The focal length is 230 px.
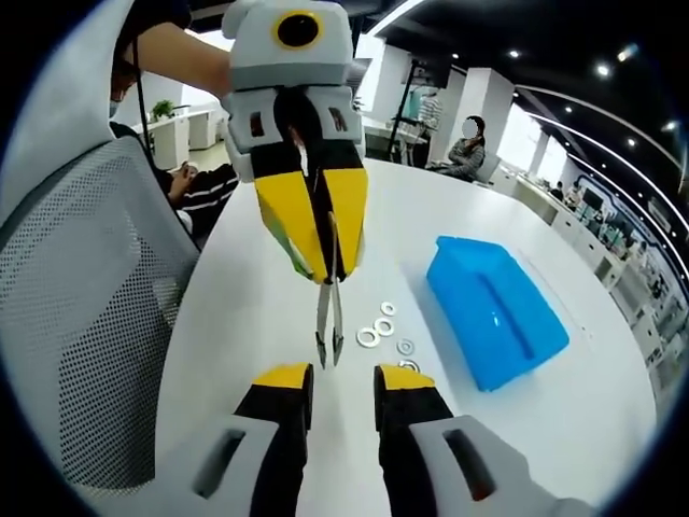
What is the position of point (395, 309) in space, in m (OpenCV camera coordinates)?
(0.048, 0.045, 0.212)

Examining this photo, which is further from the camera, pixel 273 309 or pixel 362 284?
pixel 362 284

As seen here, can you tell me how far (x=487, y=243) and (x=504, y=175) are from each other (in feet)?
10.285

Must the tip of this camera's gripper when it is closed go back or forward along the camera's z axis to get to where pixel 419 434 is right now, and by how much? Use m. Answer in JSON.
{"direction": "back", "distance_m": 0.074}

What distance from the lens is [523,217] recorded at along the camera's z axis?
0.641 meters

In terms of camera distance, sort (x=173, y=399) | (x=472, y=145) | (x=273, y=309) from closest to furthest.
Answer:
(x=173, y=399), (x=273, y=309), (x=472, y=145)

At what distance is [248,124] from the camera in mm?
94

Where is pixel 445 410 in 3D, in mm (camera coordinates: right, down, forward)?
(36, 54, 64)

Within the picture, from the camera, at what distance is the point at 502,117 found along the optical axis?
2.866 meters

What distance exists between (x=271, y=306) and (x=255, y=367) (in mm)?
60

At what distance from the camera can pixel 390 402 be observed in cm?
7.4

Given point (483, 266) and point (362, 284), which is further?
point (483, 266)

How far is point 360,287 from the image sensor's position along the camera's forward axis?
0.228 m

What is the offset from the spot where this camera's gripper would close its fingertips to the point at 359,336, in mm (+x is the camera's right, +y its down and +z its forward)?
(7, -1, 55)

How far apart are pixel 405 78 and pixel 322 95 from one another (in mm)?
2071

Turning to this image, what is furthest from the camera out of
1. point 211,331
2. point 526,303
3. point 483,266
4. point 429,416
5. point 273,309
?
point 483,266

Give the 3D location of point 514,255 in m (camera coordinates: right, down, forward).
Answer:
(0.338, -0.015, 0.366)

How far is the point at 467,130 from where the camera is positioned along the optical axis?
5.430 feet

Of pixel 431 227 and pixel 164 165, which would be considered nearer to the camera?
pixel 431 227

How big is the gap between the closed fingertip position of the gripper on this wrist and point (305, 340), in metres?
0.057

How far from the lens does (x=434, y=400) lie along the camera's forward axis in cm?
7.1

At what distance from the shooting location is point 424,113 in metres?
1.485

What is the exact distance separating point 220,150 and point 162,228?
3869mm

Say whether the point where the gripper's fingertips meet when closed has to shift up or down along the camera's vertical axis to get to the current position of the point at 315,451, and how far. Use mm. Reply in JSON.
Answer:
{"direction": "down", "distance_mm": 56}

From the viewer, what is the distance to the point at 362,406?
136mm

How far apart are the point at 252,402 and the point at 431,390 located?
7.0cm

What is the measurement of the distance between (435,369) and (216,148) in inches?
169.51
